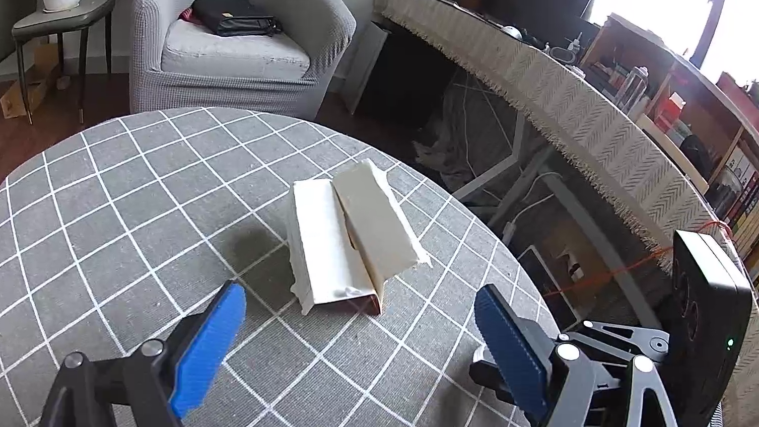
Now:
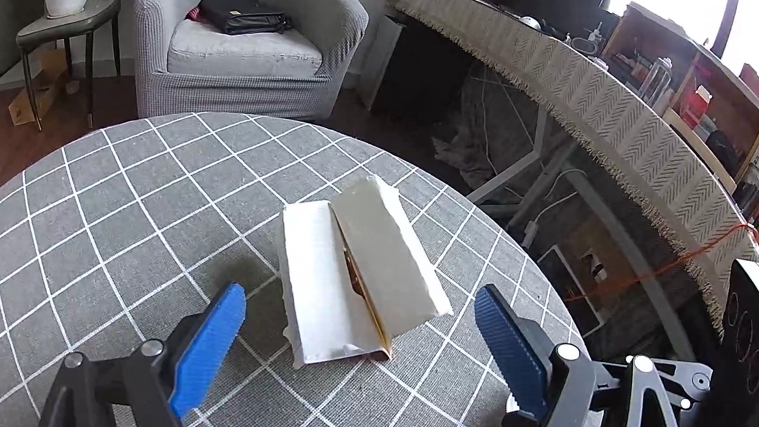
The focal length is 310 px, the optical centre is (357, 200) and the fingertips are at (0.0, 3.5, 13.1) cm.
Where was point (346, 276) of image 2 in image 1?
[346, 236]
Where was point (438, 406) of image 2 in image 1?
[422, 356]
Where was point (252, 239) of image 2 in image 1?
[261, 214]
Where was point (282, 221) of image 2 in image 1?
[293, 194]
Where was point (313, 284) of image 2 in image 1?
[319, 241]
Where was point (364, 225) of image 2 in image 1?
[360, 197]
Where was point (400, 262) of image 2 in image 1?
[389, 223]
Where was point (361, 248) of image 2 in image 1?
[357, 215]
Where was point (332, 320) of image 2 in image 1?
[335, 269]
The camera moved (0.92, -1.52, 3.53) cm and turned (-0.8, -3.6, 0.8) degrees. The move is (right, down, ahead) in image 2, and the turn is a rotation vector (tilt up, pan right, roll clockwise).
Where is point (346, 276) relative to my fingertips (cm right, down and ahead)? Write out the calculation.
Same point in image 1: (346, 236)
Lens distortion: small
Without the rotation = (346, 236) rotated by (0.8, 3.6, -0.8) degrees = (366, 232)
Parallax in y = 232 - 276 = -44 px
Pixels from centre = 232 - 200 = 32 px
Depth = (focal length × move down - pixels from centre × move ahead) / parallax = (310 × (-1.52) - 32 × 3.53) / (-44) = (-471.2 - 112.96) / (-44) = -584.16 / (-44) = 13.3 cm
Right of the camera = (x - centre x) × depth / focal length = (346 - 357) × 13.3 / 310 = -0.5 cm
Down from the camera = (y - centre y) × depth / focal length = (276 - 200) × 13.3 / 310 = 3.3 cm
From the fingertips = (right, down, depth) - fingertips = (-0.5, 3.3, 13.3) - (0.0, 3.5, 13.1) = (-0.5, -0.2, 0.2) cm
If I closed now, would that point be between the fingertips? yes
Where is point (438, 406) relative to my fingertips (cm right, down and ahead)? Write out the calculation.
Same point in image 1: (422, 356)
Lens distortion: too large to triangulate
Estimated depth ≈ 13.0 cm
Right of the camera ≈ 4.1 cm
Down from the camera ≈ 10.6 cm
From the fingertips = (right, down, depth) - fingertips = (4.1, 10.6, 13.0) - (0.0, 3.5, 13.1) = (4.1, 7.1, -0.1) cm
If I closed now, would that point be between the fingertips? no
